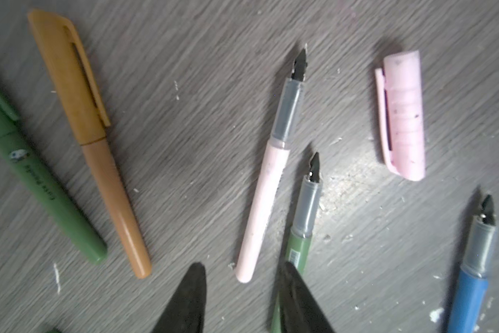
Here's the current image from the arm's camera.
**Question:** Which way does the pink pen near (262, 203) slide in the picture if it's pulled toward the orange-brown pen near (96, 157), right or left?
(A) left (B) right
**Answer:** A

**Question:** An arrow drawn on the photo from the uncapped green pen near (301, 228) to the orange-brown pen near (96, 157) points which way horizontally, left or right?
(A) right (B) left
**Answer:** B

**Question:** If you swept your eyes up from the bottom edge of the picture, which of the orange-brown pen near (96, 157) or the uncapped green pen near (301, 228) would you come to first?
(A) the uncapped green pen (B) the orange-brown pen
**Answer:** A

